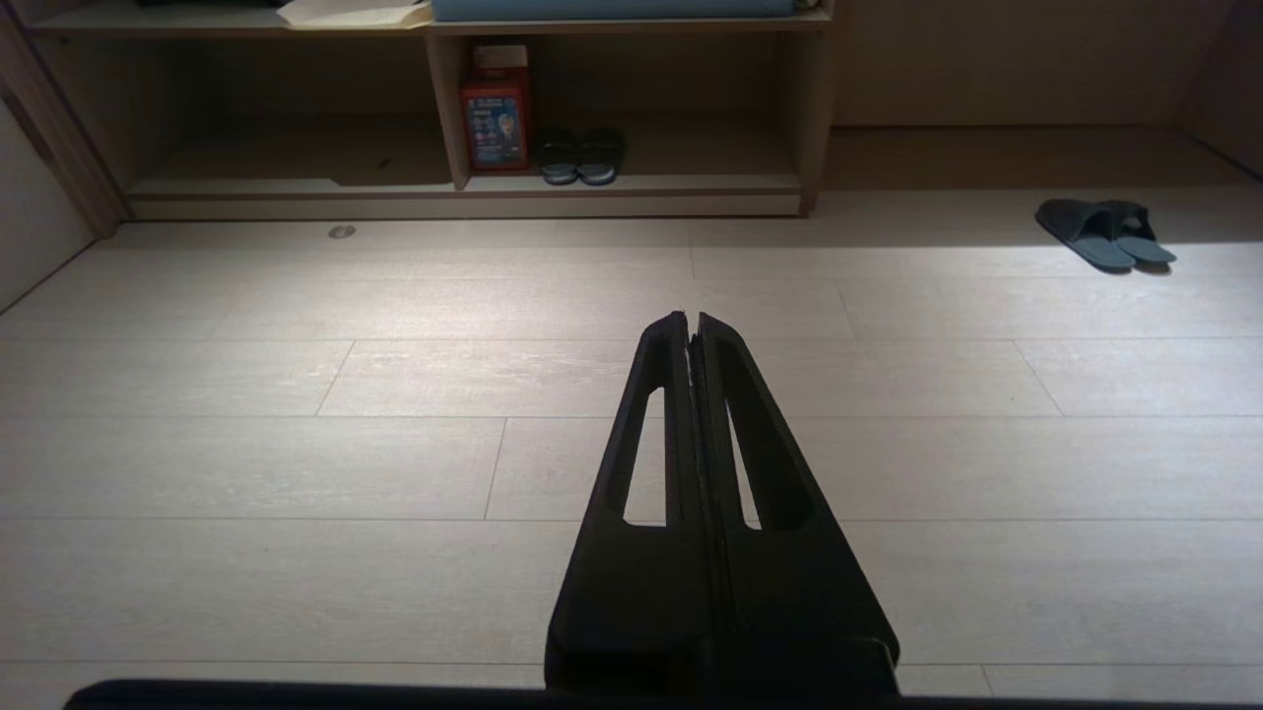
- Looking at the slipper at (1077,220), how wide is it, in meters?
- About 0.114 m across.
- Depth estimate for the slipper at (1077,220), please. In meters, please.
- I'd estimate 1.403 m.
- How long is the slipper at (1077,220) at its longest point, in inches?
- Roughly 9.1 in at its longest.
